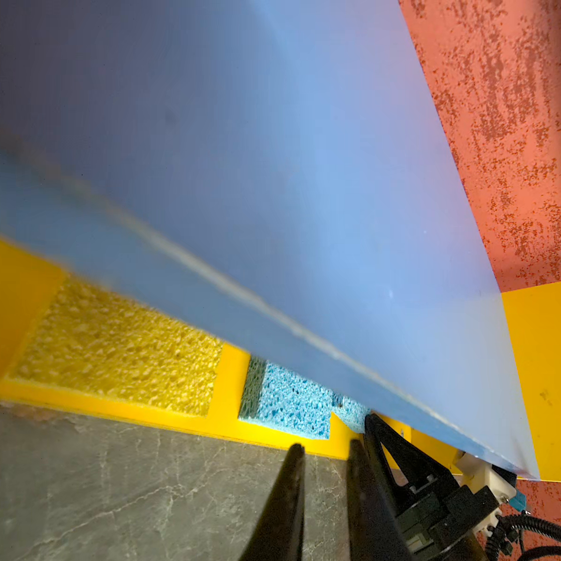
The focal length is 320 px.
[request] What's the distance from the claw tips to the yellow sponge located at (104, 345)? Report lengths in m. Just the number.
[reply] 0.095
[request] What is the Euclidean distance from the gripper fingertips to the blue sponge located at (288, 404)? Report lengths in m. Just the number.
[reply] 0.113
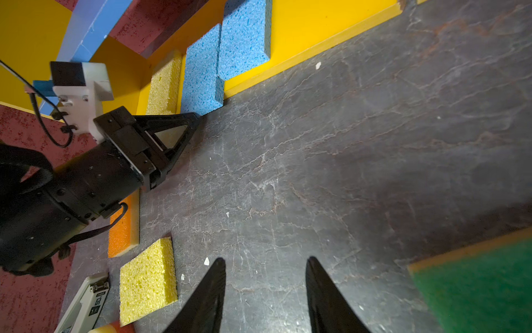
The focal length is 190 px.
[request] What's the distance from the claw tips to the orange sponge located at (124, 231)? Report lengths in m. Just the number.
[reply] 0.322
[request] What is the Euclidean distance from the gripper fingertips to the yellow sponge located at (148, 285)? Report lengths in m. Just the number.
[reply] 0.241
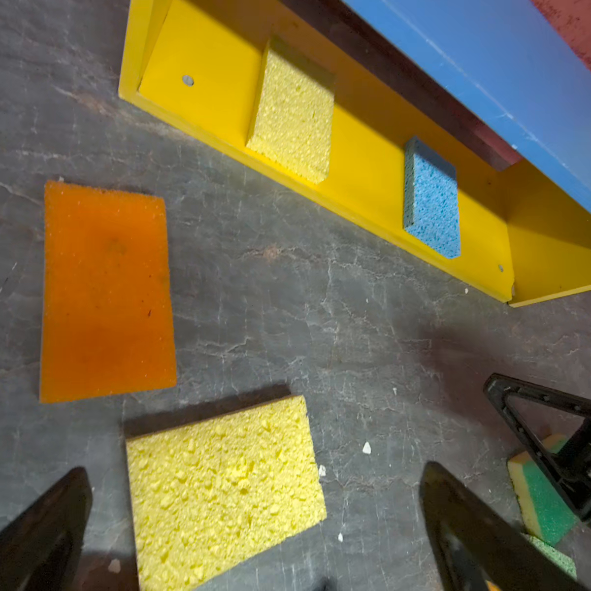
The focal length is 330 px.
[request] What's the distance from the claw tips to the orange sponge located at (109, 351)? Report lengths in m. Just the number.
[reply] 0.120
[request] What is the Euclidean distance from the gripper fingertips to the yellow-backed green sponge located at (549, 520)? Report lengths in m. Just the number.
[reply] 0.408
